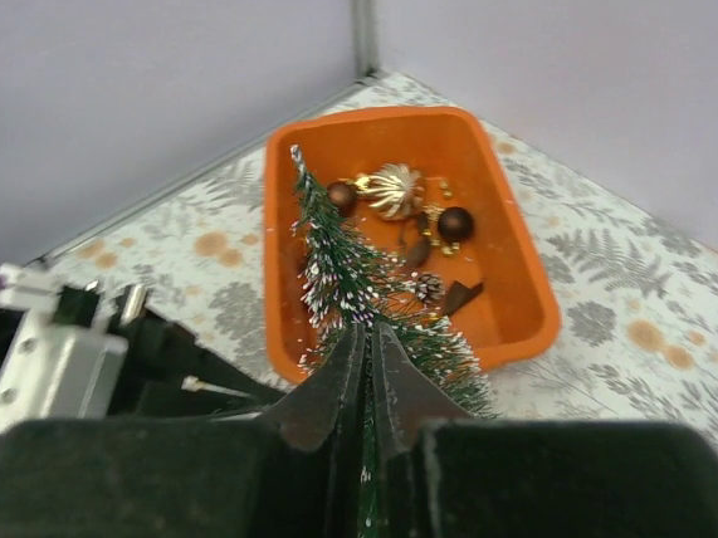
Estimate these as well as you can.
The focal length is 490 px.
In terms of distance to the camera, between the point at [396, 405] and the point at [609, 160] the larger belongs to the point at [609, 160].
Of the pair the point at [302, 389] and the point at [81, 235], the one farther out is the point at [81, 235].
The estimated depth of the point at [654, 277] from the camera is 24.0 in.
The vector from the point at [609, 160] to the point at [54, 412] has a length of 27.8 in.
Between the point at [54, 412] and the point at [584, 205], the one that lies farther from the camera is the point at [584, 205].
